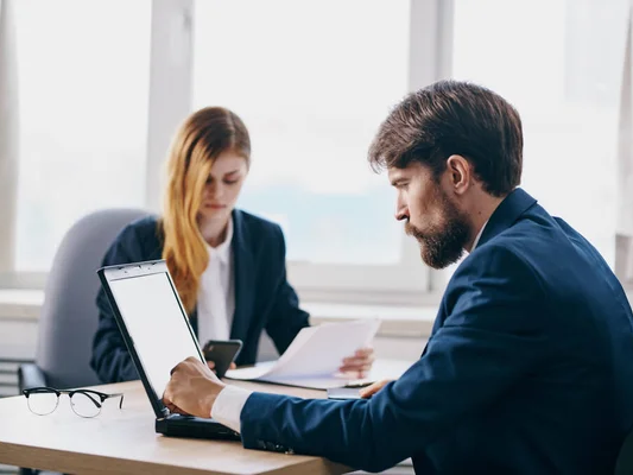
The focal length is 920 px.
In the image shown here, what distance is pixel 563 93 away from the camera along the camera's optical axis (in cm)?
304

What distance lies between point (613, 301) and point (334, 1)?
2.11m

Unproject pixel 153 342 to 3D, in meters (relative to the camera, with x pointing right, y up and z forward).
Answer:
(-0.27, -0.17, 1.51)

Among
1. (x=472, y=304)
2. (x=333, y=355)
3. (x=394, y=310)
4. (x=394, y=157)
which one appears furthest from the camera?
(x=394, y=310)

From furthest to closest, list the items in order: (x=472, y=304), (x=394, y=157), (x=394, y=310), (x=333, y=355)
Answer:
(x=394, y=310) → (x=333, y=355) → (x=394, y=157) → (x=472, y=304)

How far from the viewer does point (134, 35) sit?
3315 millimetres

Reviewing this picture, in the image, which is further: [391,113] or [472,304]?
[391,113]

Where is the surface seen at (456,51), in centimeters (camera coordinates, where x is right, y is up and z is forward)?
(48, 63, 313)

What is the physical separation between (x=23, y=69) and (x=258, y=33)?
0.88 metres

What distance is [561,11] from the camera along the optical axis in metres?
3.04

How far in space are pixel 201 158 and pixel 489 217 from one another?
3.60 feet

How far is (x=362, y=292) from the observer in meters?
3.17

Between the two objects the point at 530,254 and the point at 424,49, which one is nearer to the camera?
the point at 530,254

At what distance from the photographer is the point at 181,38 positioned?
328 cm

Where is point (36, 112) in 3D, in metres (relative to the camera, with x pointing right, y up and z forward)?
(-1.02, 0.46, 3.38)

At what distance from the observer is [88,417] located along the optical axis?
1.51m

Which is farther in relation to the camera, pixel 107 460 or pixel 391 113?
pixel 391 113

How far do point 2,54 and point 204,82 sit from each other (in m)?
0.69

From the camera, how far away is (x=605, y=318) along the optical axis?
4.10 ft

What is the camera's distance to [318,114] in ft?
10.4

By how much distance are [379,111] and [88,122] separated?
1.05 meters

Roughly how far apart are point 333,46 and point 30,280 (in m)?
1.38

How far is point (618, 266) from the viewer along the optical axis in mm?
2875
